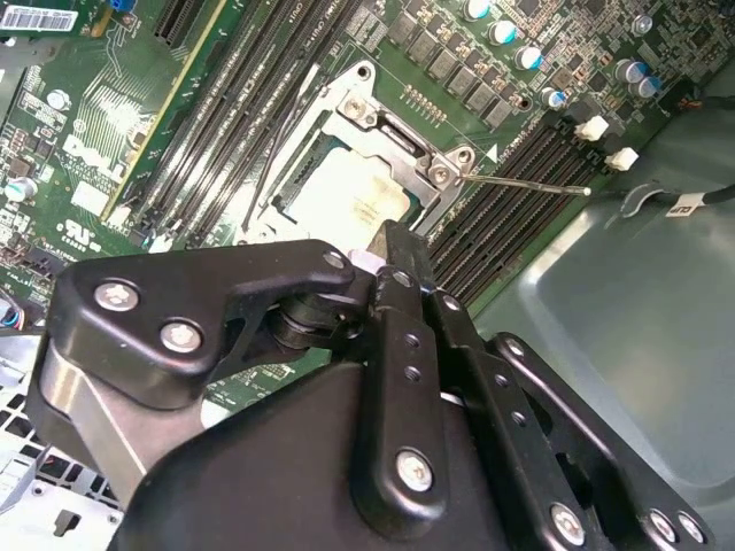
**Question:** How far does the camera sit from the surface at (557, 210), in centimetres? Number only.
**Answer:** 21.4

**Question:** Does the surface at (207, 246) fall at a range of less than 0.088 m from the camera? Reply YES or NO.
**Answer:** NO

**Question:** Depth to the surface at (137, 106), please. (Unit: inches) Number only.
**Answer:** 7.4

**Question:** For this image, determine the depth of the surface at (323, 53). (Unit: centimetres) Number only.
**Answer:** 18.1

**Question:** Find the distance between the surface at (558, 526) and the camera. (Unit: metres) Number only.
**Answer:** 0.064

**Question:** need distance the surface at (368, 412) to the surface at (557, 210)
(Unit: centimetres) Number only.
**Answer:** 17.5

